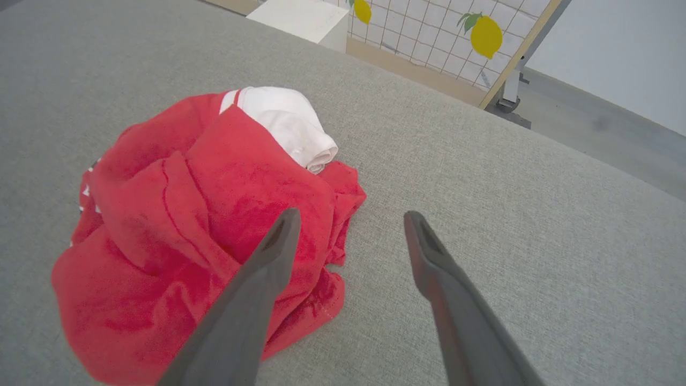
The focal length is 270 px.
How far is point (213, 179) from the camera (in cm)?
13.3
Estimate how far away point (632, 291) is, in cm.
21.2
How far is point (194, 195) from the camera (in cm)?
12.5
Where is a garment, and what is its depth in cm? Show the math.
Location: (277, 106)
Endpoints: (240, 89), (336, 152)
Size in pixels = sqrt((336 - 240)^2 + (152 - 89)^2) = 115 px
True size ≈ 9.9 cm
Depth = focal length * true size / size in pixels = 270 * 9.9 / 115 = 23.2 cm
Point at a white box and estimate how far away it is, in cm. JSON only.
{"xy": [311, 19], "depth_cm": 71.4}
